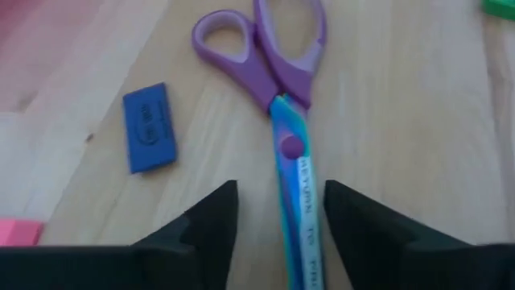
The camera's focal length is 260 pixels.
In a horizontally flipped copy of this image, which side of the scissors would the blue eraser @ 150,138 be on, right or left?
Right
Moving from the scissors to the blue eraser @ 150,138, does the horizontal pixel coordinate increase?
No
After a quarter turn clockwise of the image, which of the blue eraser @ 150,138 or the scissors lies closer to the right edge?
The scissors
